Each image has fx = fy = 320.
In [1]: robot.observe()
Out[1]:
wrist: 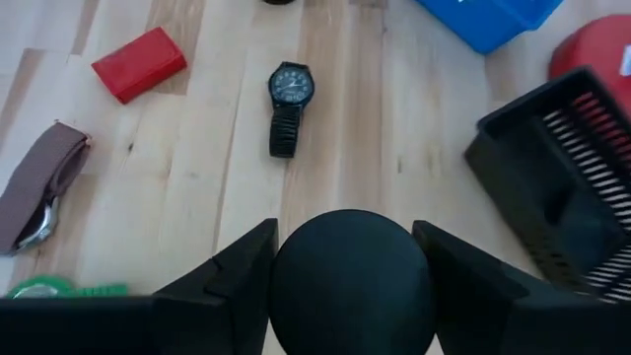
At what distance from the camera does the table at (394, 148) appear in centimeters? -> 26.9
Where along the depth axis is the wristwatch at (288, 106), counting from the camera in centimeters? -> 25.0
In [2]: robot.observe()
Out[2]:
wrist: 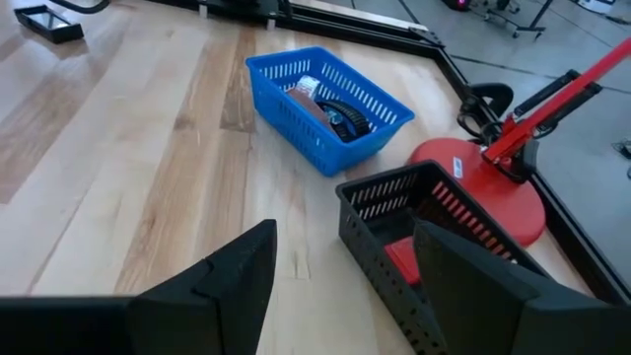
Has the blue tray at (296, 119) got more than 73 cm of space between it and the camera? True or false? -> false
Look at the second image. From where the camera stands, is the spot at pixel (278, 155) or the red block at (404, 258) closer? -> red block at (404, 258)
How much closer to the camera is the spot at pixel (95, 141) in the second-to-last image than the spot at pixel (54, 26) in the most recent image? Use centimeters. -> 12.2
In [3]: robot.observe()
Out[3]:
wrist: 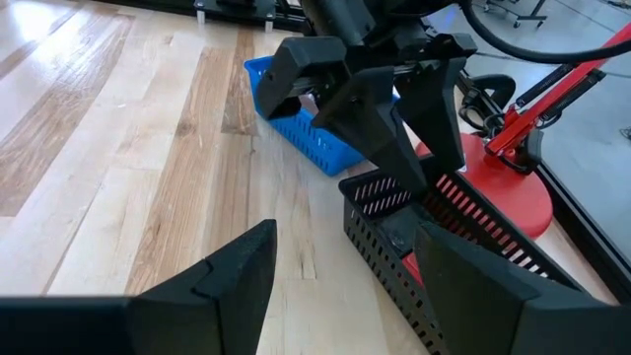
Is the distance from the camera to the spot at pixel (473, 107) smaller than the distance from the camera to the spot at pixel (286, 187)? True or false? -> false
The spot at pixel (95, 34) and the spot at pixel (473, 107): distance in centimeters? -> 53.1
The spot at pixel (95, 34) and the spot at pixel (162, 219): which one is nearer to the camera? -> spot at pixel (162, 219)
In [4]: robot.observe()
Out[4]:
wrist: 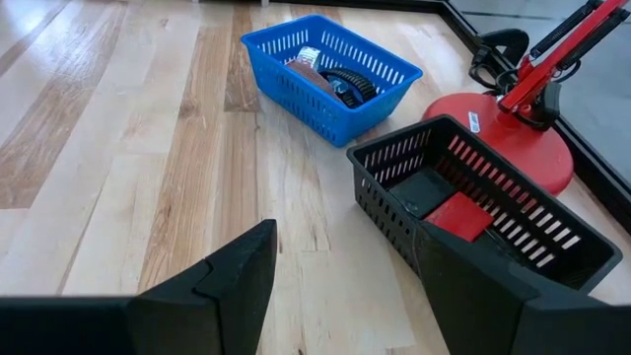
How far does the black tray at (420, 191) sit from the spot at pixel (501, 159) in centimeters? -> 6.5
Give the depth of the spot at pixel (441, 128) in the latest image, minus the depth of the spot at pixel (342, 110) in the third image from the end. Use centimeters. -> -7.5
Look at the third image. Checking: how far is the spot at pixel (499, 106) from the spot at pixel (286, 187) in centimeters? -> 39.6
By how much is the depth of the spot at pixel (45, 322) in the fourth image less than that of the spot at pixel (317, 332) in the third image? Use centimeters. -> 18.0
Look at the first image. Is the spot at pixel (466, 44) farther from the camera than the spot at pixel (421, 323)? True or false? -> true
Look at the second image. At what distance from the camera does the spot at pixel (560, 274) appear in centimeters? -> 30.6
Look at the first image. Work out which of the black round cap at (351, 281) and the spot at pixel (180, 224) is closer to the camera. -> black round cap at (351, 281)
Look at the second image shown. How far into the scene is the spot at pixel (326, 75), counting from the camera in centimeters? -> 40.0
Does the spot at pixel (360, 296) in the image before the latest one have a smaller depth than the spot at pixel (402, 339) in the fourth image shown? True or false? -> false
